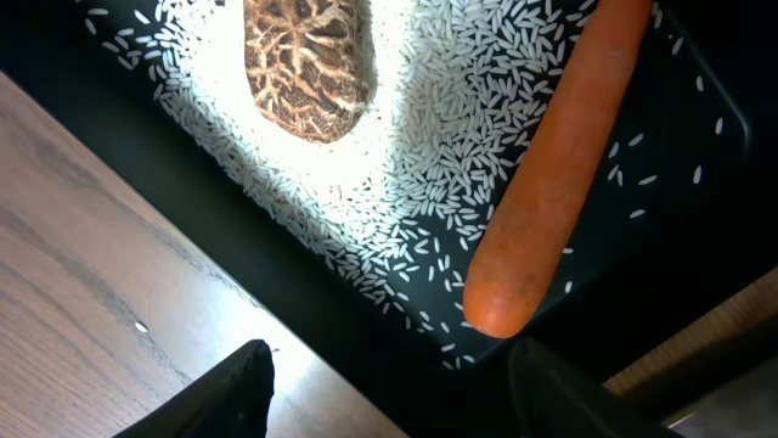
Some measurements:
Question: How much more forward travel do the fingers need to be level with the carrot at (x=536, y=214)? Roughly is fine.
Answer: Around 0.06 m forward.

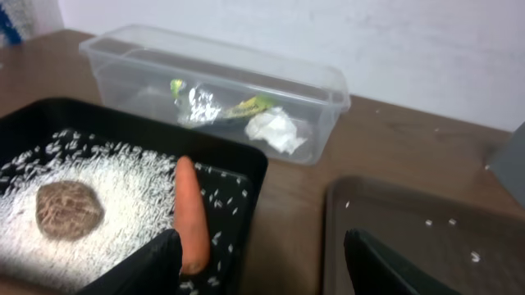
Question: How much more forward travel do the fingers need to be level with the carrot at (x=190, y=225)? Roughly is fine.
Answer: Around 0.10 m forward.

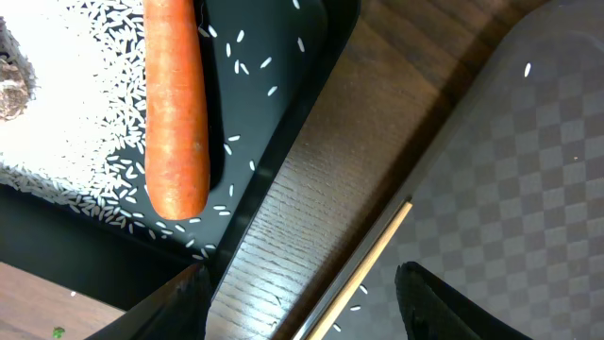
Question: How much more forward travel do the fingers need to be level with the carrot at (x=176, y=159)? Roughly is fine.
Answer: Around 0.06 m forward.

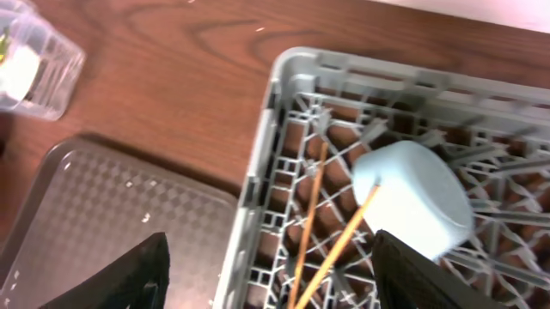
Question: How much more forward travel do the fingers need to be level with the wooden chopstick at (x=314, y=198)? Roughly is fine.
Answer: Around 0.20 m forward.

